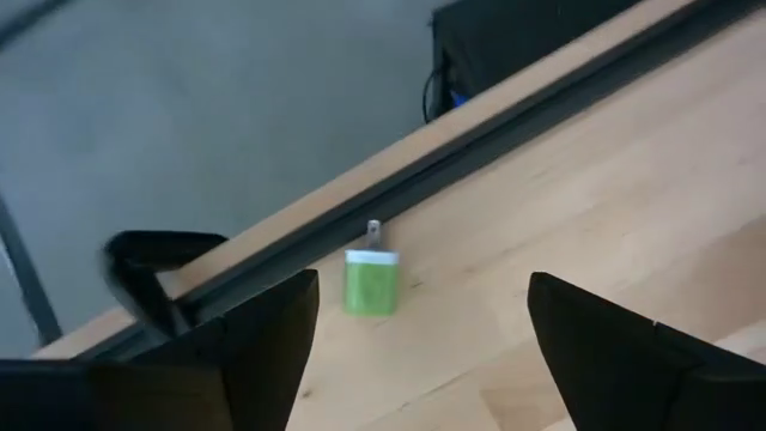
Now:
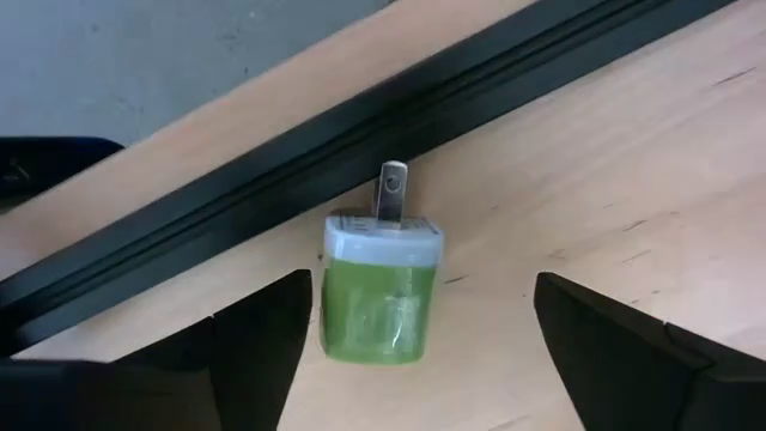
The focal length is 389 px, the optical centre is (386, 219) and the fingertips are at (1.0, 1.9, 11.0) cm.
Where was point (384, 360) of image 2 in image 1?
[373, 313]
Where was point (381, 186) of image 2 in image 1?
[368, 232]
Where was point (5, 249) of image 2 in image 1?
[178, 284]
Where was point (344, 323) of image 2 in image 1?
[355, 297]
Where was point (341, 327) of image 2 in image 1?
[354, 299]
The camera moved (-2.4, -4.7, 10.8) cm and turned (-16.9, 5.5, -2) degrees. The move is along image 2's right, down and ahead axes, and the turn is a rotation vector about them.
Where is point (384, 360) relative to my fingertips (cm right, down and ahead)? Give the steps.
In image 1: (373, 313)
Lens distortion: small
Without the rotation = (373, 313) rotated by (16.9, -5.5, 2) degrees = (335, 196)
Shift in y = 196 - 360 = -164 px
Pixels from centre = 196 - 219 = -23 px
Depth = (focal length * move down - pixels from centre * move ahead) / shift = (389 * (-4.7) - (-23) * 10.8) / (-164) = (-1828.3 - (-248.4)) / (-164) = -1579.9 / (-164) = 9.6 cm
Right of the camera = (x - centre x) * depth / focal length = (384 - 386) * 9.6 / 389 = 0.0 cm
Down from the camera = (y - centre y) * depth / focal length = (360 - 219) * 9.6 / 389 = 3.5 cm
Offset = (right, down, depth) - fingertips = (0.0, 3.5, 9.6) - (1.0, 1.9, 11.0) = (-1.0, 1.6, -1.4) cm
Between the fingers? maybe
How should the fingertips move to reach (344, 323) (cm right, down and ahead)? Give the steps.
In image 1: (355, 297)
Lens distortion: small
Without the rotation = (355, 297) rotated by (16.9, -5.5, 2) degrees = (317, 180)
Shift in y = 180 - 323 = -143 px
Pixels from centre = 180 - 219 = -39 px
Depth = (focal length * move down - pixels from centre * move ahead) / shift = (389 * (-4.7) - (-39) * 10.8) / (-143) = (-1828.3 - (-421.2)) / (-143) = -1407.1 / (-143) = 9.8 cm
Right of the camera = (x - centre x) * depth / focal length = (344 - 386) * 9.8 / 389 = -1.1 cm
Down from the camera = (y - centre y) * depth / focal length = (323 - 219) * 9.8 / 389 = 2.6 cm
Offset = (right, down, depth) - fingertips = (-1.1, 2.6, 9.8) - (1.0, 1.9, 11.0) = (-2.1, 0.7, -1.2) cm
Between the fingers? maybe
